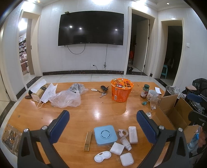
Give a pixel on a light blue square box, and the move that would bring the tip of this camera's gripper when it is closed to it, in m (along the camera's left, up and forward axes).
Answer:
(105, 135), offset (-0.009, -0.146, 0.131)

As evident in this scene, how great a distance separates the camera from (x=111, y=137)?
0.252m

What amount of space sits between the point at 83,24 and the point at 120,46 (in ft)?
3.442

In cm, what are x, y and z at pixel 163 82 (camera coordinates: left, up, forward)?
(-185.2, 15.2, 193.9)

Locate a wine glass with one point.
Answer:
[154, 103]

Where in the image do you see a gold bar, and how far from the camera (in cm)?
(88, 141), 24.3 cm

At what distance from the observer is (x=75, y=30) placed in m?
1.379

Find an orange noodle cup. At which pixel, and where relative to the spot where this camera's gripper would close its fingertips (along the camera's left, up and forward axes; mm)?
(121, 92), offset (-101, 11, 293)

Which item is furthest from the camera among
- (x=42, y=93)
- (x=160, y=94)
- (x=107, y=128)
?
(x=160, y=94)

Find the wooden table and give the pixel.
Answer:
(90, 111)

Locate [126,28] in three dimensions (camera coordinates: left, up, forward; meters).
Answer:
(-0.584, 1.476, 1.507)

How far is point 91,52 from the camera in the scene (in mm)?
1780

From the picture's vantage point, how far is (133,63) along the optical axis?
10.219 feet

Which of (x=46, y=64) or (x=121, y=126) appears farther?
(x=46, y=64)

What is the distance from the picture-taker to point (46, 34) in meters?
1.308

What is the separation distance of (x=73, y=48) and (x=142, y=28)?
2.448 meters

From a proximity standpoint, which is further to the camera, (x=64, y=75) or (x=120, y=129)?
(x=64, y=75)

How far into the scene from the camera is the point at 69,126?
0.306 m

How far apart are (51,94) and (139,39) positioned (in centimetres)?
314.6

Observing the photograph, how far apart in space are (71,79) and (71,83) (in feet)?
4.019

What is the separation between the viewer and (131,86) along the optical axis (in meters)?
0.442

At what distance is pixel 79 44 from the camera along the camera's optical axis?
5.338ft

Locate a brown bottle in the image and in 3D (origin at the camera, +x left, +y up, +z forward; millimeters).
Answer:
[145,91], at (-289, -26, 485)
